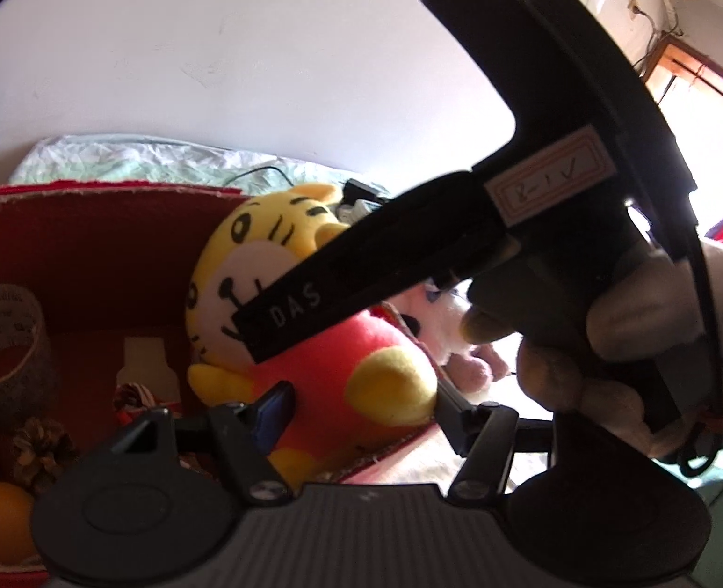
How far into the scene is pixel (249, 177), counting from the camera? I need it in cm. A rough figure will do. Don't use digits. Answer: fifty-three centimetres
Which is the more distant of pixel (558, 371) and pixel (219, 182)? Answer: pixel (219, 182)
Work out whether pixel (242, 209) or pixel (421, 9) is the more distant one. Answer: pixel (421, 9)
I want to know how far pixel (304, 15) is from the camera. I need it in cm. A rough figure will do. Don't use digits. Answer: forty-six centimetres
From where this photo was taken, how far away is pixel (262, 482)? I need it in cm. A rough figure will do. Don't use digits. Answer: six centimetres
